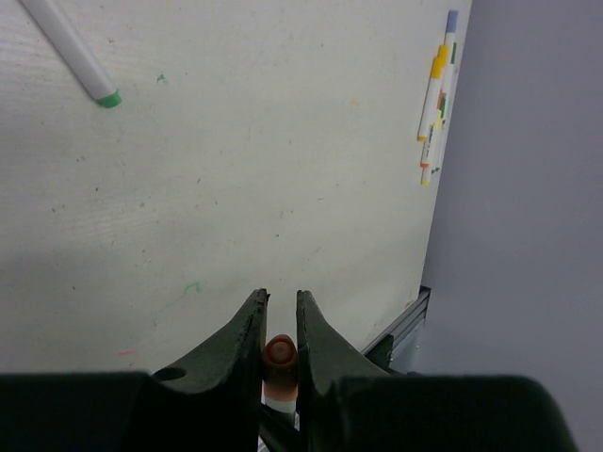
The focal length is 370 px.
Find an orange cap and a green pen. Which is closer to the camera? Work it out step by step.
Orange cap: pixel (280, 356), depth: about 11.6 cm
Green pen: pixel (75, 52), depth: about 17.5 cm
Comparison: 11.6 < 17.5
Closer: orange cap
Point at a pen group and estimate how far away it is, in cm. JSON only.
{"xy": [435, 113], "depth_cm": 56.9}
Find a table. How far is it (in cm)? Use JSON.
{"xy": [236, 188], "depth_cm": 28.8}
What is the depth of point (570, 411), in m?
0.688
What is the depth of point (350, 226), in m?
0.456
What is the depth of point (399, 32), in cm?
43.8
